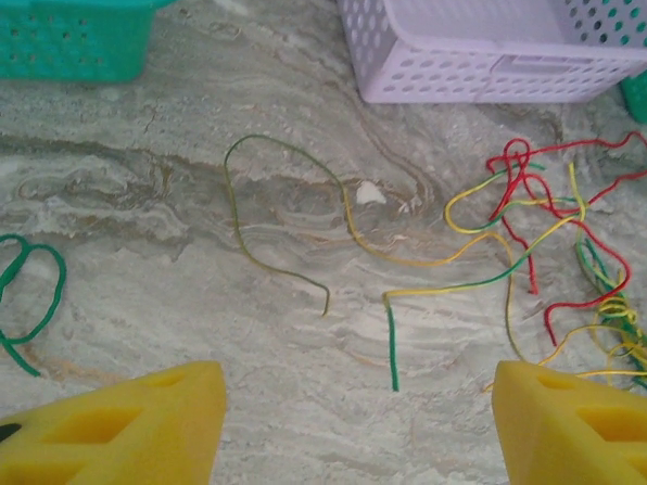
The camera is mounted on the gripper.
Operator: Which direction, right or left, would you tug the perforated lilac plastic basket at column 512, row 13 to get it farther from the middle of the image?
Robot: right
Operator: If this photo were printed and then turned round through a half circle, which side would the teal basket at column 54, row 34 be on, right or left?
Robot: right
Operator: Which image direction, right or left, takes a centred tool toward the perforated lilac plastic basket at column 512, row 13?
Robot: right
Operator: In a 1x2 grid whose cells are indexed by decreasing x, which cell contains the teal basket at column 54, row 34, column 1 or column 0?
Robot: column 1
